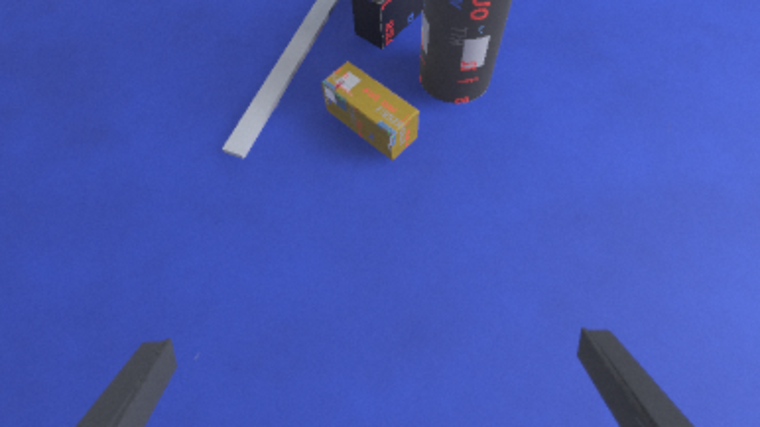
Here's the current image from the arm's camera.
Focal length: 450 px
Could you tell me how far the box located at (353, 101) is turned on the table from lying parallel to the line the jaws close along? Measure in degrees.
45
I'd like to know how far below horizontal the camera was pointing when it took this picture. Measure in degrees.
66
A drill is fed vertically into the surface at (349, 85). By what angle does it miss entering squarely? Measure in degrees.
1
